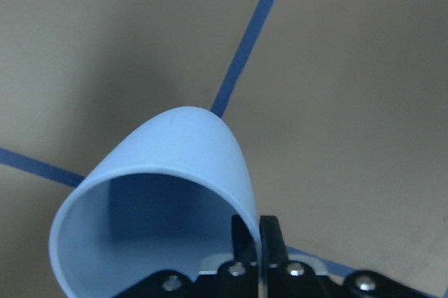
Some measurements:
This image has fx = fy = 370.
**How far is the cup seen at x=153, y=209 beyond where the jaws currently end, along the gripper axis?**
49 mm more.

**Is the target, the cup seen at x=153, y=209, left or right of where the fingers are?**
Left, that's it.

